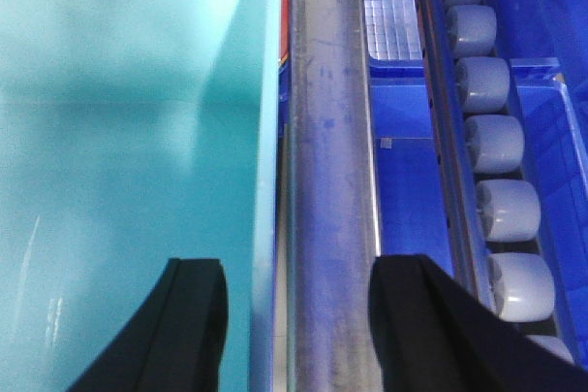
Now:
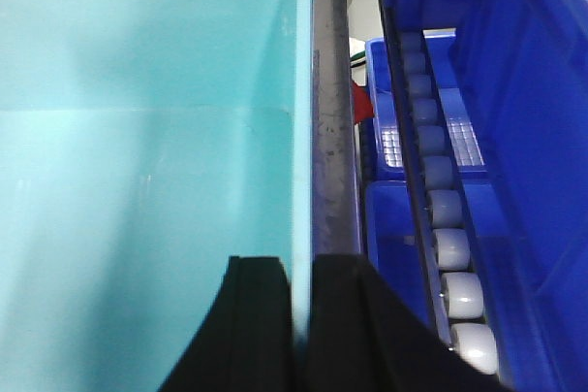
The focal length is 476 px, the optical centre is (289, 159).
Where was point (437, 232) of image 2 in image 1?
[501, 264]
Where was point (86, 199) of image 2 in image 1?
out of view
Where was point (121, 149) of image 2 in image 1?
out of view
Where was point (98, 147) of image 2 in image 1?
out of view
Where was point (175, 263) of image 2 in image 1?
out of view
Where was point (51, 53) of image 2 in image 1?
out of view
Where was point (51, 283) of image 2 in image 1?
out of view
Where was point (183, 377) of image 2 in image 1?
on the gripper
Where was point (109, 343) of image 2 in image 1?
out of view
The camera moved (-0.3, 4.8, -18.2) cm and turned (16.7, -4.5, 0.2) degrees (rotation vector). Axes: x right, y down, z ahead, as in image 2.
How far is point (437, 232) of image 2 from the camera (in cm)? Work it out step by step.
Same point in image 1: (501, 264)
Lens distortion: small
Without the rotation = (501, 264) rotated by (-16.7, 4.5, -0.2) degrees = (578, 432)
Shift in y = 432 - 232 = 200 px
Pixels from centre = 432 - 159 = 273 px
Depth = (focal length * move down - pixels from centre * move ahead) / shift = (476 * 4.8 - 273 * (-18.2)) / 200 = (2284.8 - (-4968.6)) / 200 = 7253.4 / 200 = 36.3 cm
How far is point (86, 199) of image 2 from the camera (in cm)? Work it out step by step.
Same point in image 1: out of view, so can't triangulate
Depth by eye ≈ 22.6 cm
